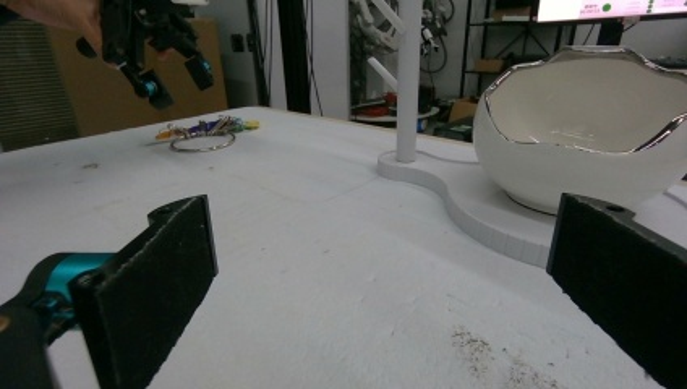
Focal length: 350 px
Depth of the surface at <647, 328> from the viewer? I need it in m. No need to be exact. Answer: 0.06 meters or so.
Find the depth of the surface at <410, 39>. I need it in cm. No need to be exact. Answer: It's about 31 centimeters away.
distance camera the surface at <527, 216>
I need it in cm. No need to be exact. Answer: It's roughly 24 centimeters from the lens.
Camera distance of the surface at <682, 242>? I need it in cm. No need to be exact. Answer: About 21 centimeters from the camera.
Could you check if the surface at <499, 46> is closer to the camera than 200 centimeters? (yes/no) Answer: No
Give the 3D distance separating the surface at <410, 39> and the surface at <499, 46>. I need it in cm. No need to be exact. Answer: Roughly 332 centimeters.
